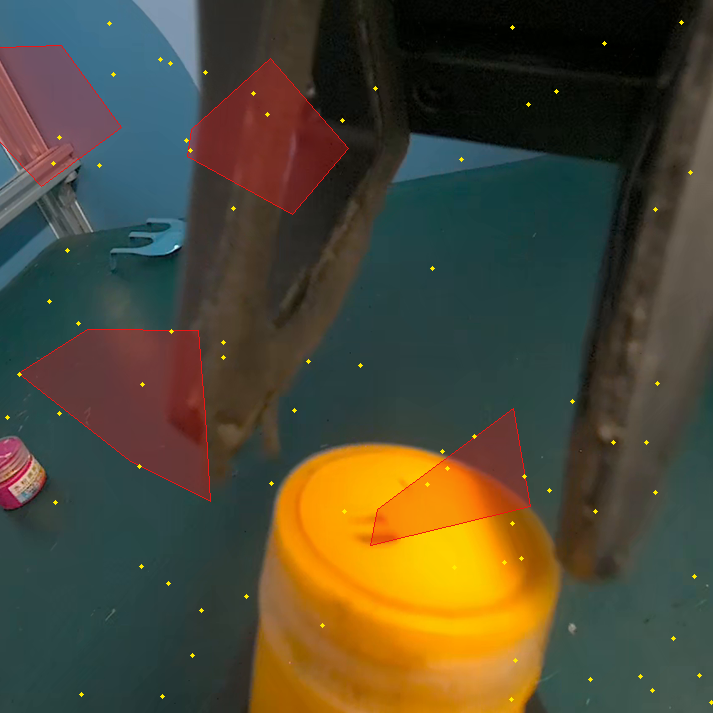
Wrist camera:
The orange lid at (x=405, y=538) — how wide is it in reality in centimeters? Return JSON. {"estimate_cm": 3.2}
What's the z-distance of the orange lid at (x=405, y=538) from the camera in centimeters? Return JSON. {"estimate_cm": 6.5}
